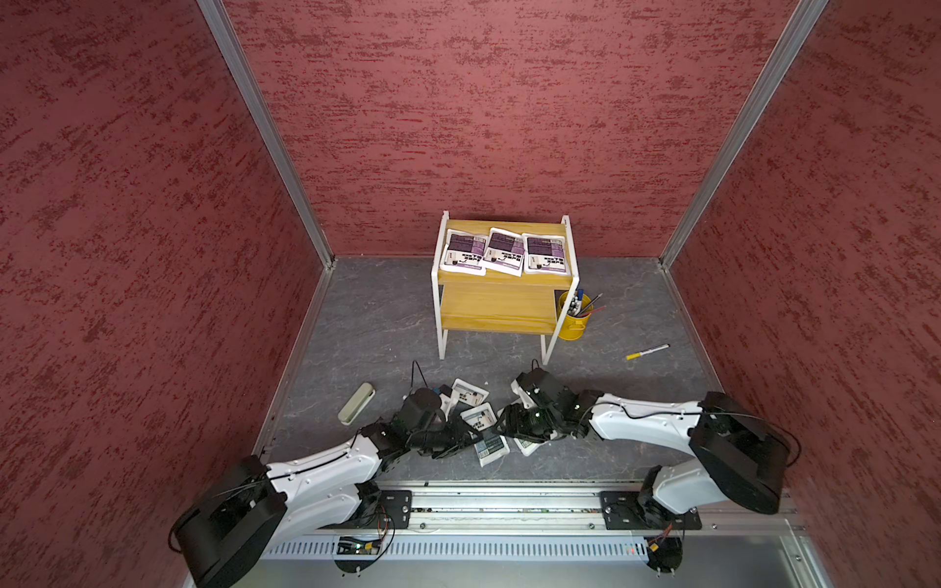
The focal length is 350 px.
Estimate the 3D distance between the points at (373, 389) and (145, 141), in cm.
65.9
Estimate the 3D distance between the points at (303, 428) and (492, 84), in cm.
93.7
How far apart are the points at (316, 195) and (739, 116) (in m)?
1.175
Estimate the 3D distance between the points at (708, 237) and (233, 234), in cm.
126.4
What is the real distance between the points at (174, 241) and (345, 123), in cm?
47.6
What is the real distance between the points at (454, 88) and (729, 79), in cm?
64.6
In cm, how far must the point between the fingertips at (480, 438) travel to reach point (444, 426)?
11.2
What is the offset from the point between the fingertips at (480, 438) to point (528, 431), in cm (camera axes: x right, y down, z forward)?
10.2, -3.7, -5.8
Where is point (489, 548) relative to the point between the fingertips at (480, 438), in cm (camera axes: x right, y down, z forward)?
1.8, 18.4, -9.2
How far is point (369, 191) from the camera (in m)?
1.070
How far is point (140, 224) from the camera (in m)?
0.581
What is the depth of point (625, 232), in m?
1.186
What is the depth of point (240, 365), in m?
0.828
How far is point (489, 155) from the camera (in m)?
0.970
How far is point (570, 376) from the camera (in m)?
0.972
